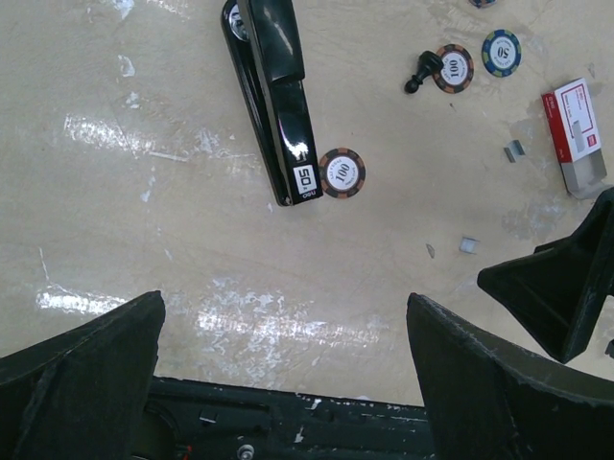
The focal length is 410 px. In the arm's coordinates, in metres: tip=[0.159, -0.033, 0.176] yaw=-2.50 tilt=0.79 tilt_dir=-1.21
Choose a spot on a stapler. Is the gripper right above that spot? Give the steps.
Stapler: at (260, 28)
Spot straight below the gripper: (233, 246)
Error right in the image ≈ 0.008 m
Error up in the image ≈ 0.134 m
Image right, in the arm's axes = (cos(yaw), sin(yaw)) = (cos(-2.50), sin(-2.50)) = (-0.801, -0.598)
Image up, in the arm's axes = (-sin(yaw), cos(yaw)) = (0.598, -0.801)
Move = error right × image right + error up × image up = 0.008 × (-0.801, -0.598) + 0.134 × (0.598, -0.801) = (0.074, -0.112) m
New position = tip + move = (0.159, -0.033) + (0.074, -0.112) = (0.233, -0.145) m
Distance to move = √(0.074² + (-0.112)²) = 0.134 m
Lined up (within 0.02 m)? 0.134 ≥ 0.02, so no
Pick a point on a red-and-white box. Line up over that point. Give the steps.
Red-and-white box: at (568, 103)
Spot straight below the gripper: (233, 246)
Error right in the image ≈ 0.296 m
Error up in the image ≈ 0.124 m
Image right, in the arm's axes = (cos(yaw), sin(yaw)) = (cos(-2.50), sin(-2.50)) = (-0.801, -0.598)
Image up, in the arm's axes = (-sin(yaw), cos(yaw)) = (0.598, -0.801)
Move = error right × image right + error up × image up = 0.296 × (-0.801, -0.598) + 0.124 × (0.598, -0.801) = (-0.163, -0.276) m
New position = tip + move = (0.159, -0.033) + (-0.163, -0.276) = (-0.004, -0.309) m
Distance to move = √((-0.163)² + (-0.276)²) = 0.321 m
Lined up to begin with (within 0.02 m)? 0.321 ≥ 0.02, so no
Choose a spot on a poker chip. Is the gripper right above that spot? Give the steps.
Poker chip: at (342, 165)
Spot straight below the gripper: (233, 246)
Error right in the image ≈ 0.084 m
Error up in the image ≈ 0.062 m
Image right, in the arm's axes = (cos(yaw), sin(yaw)) = (cos(-2.50), sin(-2.50)) = (-0.801, -0.598)
Image up, in the arm's axes = (-sin(yaw), cos(yaw)) = (0.598, -0.801)
Move = error right × image right + error up × image up = 0.084 × (-0.801, -0.598) + 0.062 × (0.598, -0.801) = (-0.030, -0.100) m
New position = tip + move = (0.159, -0.033) + (-0.030, -0.100) = (0.129, -0.133) m
Distance to move = √((-0.030)² + (-0.100)²) = 0.104 m
Lined up (within 0.02 m)? 0.104 ≥ 0.02, so no
